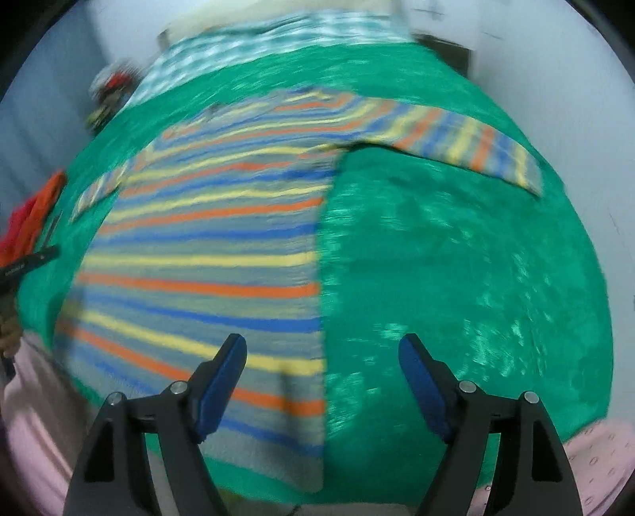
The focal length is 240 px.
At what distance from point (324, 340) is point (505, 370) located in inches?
5.15

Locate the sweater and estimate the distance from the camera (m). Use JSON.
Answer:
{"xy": [206, 258], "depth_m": 0.211}

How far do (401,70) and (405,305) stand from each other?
1.790 feet

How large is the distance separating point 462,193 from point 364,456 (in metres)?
0.237

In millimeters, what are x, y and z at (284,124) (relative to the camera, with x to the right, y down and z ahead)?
(-56, -217, 309)

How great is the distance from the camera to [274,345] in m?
0.166

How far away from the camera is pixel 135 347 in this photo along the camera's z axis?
0.176m

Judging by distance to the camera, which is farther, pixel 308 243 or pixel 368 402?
pixel 308 243

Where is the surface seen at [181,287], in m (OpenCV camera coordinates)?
(-0.129, 0.013, 0.200)

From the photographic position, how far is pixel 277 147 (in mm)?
278

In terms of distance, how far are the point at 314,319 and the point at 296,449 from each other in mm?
92

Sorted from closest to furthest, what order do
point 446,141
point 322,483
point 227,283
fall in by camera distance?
point 322,483 → point 227,283 → point 446,141

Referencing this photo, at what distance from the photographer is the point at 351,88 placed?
35.0 cm

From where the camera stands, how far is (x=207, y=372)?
0.259 feet

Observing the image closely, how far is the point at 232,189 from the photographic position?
9.89 inches

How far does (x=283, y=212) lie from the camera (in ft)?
0.728

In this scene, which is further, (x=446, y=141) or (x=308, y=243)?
(x=446, y=141)

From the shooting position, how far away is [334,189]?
228 mm
